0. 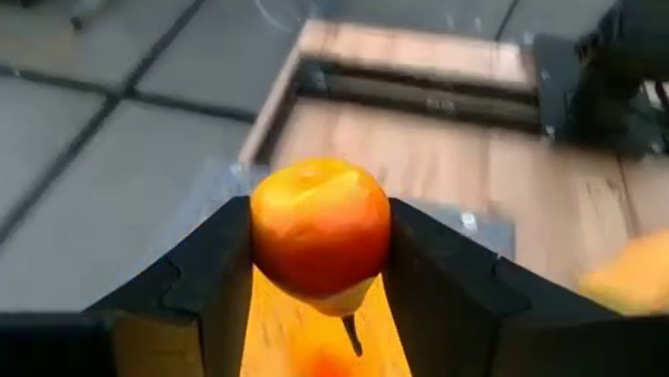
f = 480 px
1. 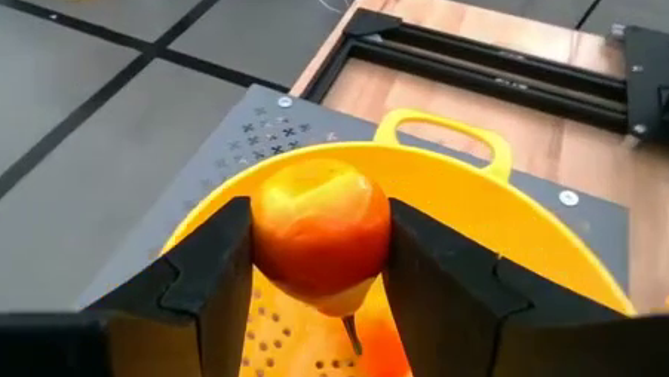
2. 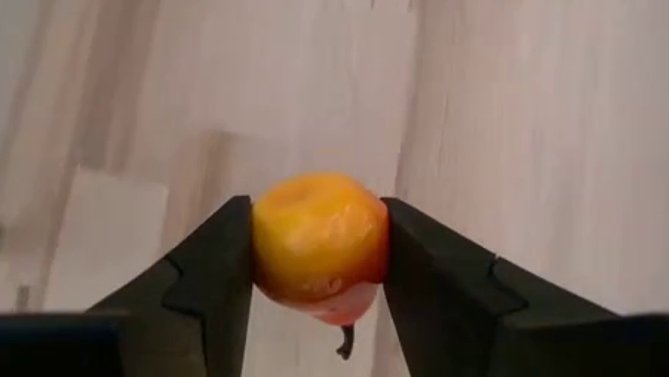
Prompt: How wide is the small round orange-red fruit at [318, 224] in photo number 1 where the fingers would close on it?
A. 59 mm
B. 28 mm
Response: B.

